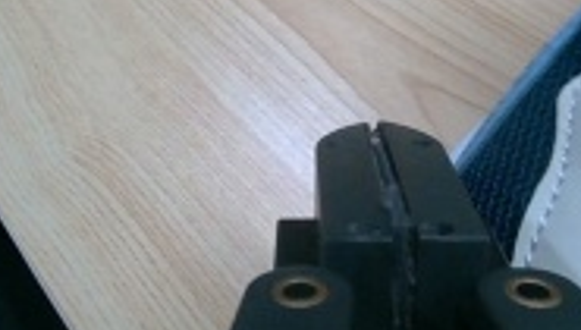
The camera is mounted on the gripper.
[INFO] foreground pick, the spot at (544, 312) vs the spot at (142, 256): the spot at (544, 312)
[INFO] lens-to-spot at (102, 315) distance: 6.1 in
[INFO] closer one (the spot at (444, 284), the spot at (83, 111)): the spot at (444, 284)
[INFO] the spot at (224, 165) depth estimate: 6.7 in
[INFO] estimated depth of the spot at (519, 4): 7.1 in
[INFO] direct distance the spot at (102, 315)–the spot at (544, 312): 4.4 in
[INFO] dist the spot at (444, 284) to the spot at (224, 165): 4.0 in
